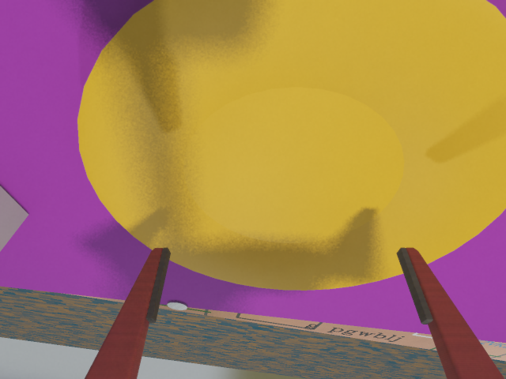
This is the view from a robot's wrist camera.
Distance from the end of the fingers to the coin, please.
(A) 28.5 cm
(B) 19.4 cm
B
Okay so which is closer to the fingers, the spot at pixel <453, 60> or the plate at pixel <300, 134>?
(A) the spot at pixel <453, 60>
(B) the plate
B
Relative to where the hand is now, is the spot at pixel <97, 255> left or right?
(A) left
(B) right
A
